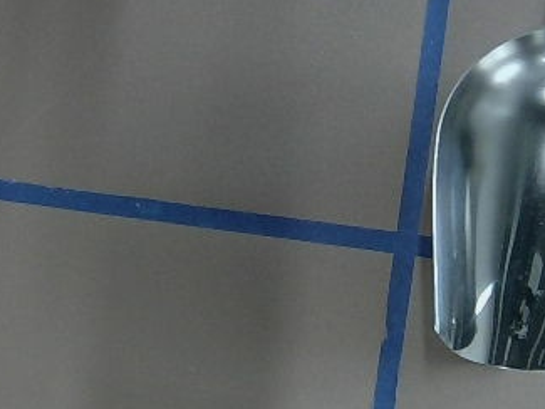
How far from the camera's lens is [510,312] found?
1.078 ft

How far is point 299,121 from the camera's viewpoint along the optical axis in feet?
1.20

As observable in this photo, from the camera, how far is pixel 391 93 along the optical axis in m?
0.36

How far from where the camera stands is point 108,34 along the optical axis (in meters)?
0.38

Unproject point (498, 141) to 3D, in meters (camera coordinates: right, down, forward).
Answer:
(0.094, -0.026, 0.321)

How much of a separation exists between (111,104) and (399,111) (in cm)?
13.7

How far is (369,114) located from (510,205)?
0.260 ft

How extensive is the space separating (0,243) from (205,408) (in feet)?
0.41

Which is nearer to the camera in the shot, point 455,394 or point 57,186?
point 455,394

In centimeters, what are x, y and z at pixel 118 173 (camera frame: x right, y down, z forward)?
(-7.3, -1.5, 37.1)

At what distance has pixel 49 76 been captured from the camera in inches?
14.85

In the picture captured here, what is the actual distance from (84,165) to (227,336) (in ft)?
0.35

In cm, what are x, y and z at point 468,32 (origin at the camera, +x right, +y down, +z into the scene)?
(9.1, -8.0, 36.1)

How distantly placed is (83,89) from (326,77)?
0.12 meters

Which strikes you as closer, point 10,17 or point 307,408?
point 307,408

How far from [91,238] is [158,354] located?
0.06m

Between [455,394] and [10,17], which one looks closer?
[455,394]

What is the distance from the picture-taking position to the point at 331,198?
362 millimetres

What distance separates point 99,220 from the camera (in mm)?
370

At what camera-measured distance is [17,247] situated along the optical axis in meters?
0.37

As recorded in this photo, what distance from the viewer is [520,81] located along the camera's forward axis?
0.32 m
